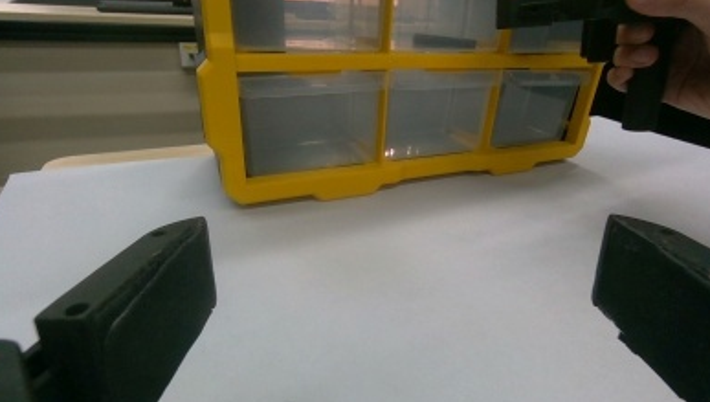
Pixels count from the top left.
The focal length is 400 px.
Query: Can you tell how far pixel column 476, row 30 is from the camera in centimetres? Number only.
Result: 34.9
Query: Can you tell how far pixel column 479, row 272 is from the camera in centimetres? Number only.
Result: 26.7
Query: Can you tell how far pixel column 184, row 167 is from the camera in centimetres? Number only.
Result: 39.6
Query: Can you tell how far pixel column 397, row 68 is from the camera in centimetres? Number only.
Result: 32.5
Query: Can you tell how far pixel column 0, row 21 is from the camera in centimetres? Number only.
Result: 120.4
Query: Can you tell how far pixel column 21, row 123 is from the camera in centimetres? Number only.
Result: 133.1
